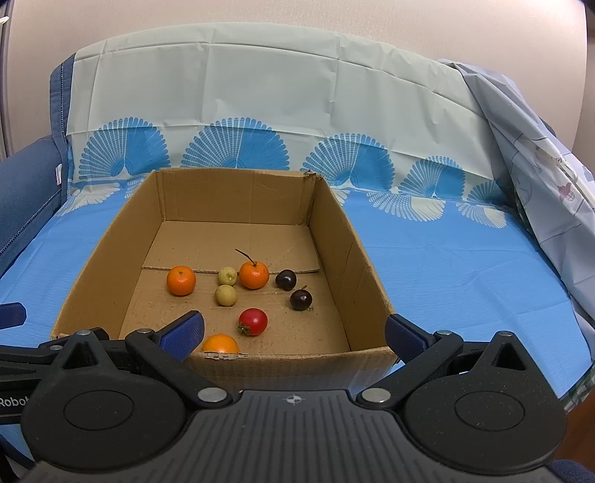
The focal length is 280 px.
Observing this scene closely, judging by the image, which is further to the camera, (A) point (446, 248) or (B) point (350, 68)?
(B) point (350, 68)

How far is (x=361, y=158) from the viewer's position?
0.72 meters

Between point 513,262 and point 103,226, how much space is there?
0.96 m

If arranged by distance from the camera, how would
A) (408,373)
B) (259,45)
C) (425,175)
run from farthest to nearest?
1. (425,175)
2. (259,45)
3. (408,373)

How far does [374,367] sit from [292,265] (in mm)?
243

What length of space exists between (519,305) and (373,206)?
427 mm

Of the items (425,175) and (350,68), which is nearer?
(350,68)

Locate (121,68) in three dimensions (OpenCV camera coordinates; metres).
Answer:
(-0.448, -0.467, 0.499)

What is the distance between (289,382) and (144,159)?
659mm

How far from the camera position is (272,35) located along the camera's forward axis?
0.55 m

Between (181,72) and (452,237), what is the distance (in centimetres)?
78.7

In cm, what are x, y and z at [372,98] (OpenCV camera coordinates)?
(21.2, -40.9, 65.4)

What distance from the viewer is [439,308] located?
40.6cm

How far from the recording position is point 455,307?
0.41 metres

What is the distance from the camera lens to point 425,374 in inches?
2.51

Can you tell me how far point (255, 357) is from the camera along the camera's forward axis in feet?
0.56

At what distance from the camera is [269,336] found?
313 mm

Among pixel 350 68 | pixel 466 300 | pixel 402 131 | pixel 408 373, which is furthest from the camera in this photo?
pixel 402 131

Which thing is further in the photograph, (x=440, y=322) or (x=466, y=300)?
(x=466, y=300)

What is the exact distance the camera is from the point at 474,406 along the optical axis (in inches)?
1.80

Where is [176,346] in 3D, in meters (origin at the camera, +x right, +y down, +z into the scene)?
(-0.049, 0.041, 0.104)

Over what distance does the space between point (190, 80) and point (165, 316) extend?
56.4 centimetres

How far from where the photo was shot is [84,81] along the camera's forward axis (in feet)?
1.58
